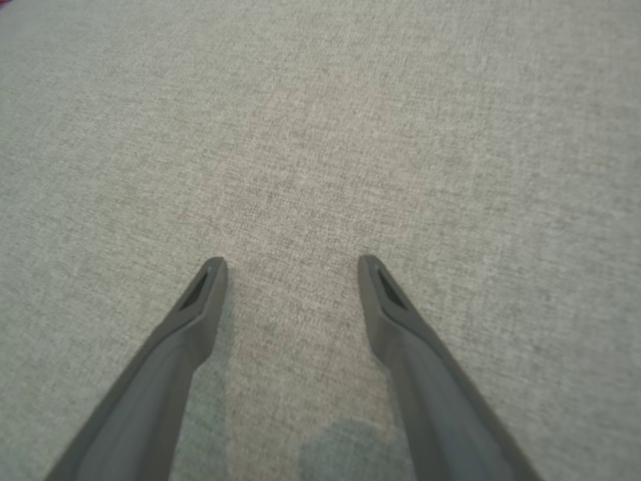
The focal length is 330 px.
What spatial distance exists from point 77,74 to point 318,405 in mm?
204

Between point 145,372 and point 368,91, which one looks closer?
point 145,372

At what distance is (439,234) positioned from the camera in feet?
0.340

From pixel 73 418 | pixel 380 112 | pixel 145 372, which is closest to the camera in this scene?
pixel 145 372

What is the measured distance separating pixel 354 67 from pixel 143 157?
96mm

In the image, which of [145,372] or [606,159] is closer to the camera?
[145,372]

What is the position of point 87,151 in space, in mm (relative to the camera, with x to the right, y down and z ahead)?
(-105, -41, 136)

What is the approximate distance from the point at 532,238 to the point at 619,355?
34 millimetres

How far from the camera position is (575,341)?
8.9cm

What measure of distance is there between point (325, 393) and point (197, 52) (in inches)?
6.40

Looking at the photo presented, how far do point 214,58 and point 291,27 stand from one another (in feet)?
0.132

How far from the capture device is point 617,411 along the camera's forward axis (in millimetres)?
82

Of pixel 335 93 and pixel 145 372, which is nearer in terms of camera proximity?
pixel 145 372

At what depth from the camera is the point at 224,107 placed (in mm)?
136

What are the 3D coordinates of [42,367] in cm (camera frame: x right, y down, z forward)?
(-9.6, 4.4, 10.2)

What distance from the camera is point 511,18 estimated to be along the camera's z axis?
14.3 centimetres

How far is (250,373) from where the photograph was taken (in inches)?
3.68

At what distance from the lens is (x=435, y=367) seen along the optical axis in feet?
0.242

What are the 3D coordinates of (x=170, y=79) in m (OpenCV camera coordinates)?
(-0.072, -0.078, 0.149)

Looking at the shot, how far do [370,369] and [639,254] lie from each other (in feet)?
0.261

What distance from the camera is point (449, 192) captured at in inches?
4.29

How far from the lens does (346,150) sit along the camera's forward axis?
120mm

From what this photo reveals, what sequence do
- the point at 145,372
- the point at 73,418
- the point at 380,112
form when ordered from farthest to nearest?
the point at 380,112 → the point at 73,418 → the point at 145,372
